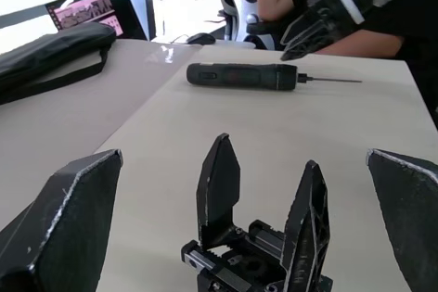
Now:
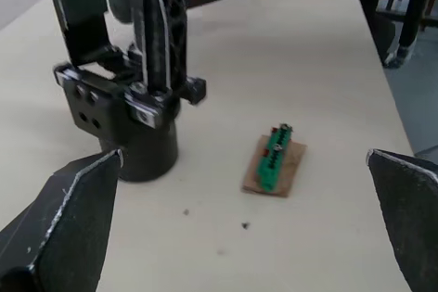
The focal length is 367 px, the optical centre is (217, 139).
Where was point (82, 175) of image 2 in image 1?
on the gripper
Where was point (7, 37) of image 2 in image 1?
hidden
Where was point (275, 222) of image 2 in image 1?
out of view
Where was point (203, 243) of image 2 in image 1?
out of view
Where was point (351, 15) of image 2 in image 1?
[434, 153]
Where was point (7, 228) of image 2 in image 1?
on the gripper
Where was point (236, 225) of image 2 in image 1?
out of view
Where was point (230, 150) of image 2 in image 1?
out of view
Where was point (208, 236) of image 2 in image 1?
out of view
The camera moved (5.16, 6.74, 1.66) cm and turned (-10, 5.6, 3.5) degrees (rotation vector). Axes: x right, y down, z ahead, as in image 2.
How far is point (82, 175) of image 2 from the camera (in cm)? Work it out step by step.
Match in image 1: it moves with the camera, so can't triangulate
Depth ≈ 7.7 cm
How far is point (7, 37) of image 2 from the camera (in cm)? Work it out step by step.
Match in image 1: hidden, so can't triangulate
Depth ≈ 37.0 cm
